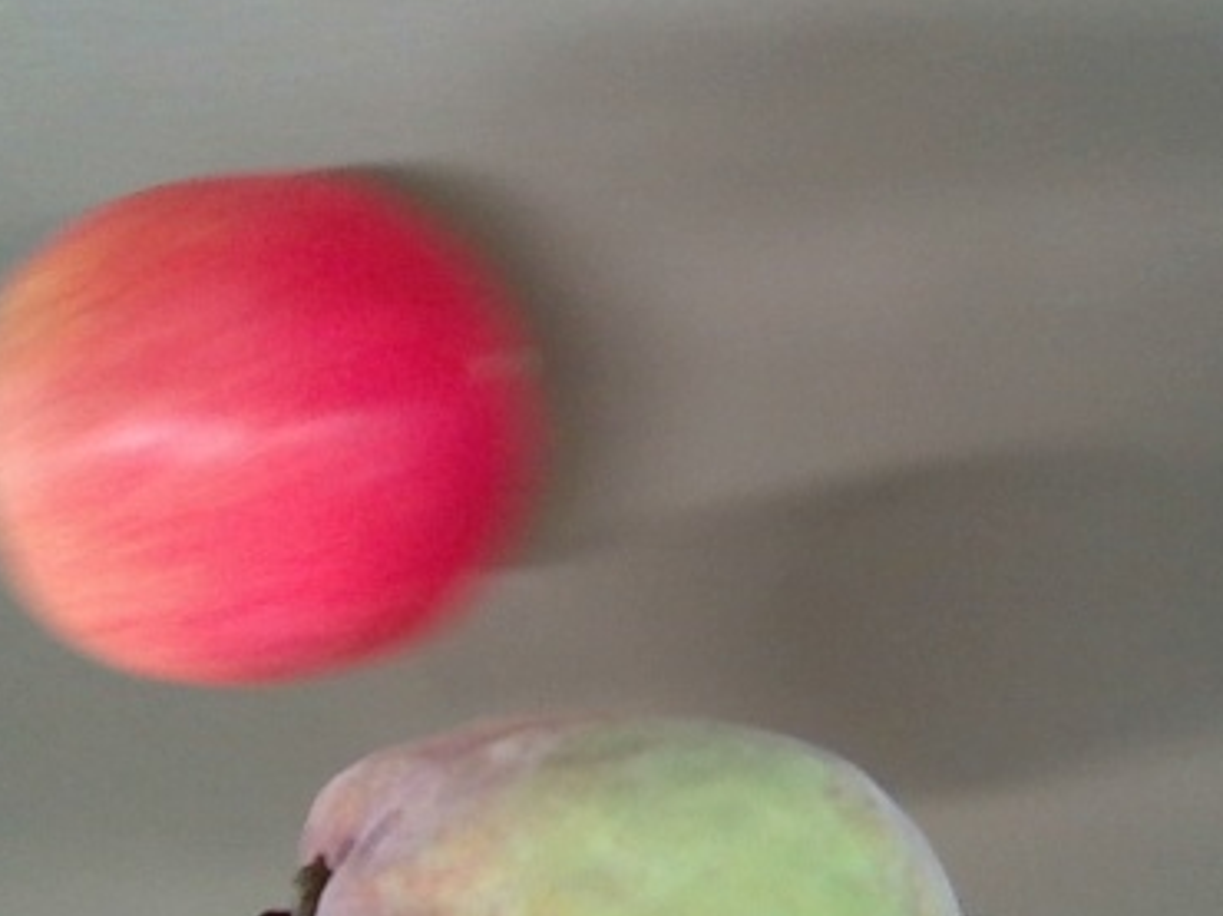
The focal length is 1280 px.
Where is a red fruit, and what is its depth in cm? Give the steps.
Location: (242, 428)
Edge pixels: (226, 181), (262, 679)
Size in pixels = √((262 − 226)² + (679 − 181)²) = 499 px
Physical size ≈ 6.9 cm
Depth = focal length × physical size / size in pixels = 1280 × 6.9 / 499 = 17.7 cm
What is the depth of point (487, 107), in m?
0.21
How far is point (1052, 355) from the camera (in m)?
0.23
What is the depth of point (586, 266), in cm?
22.0
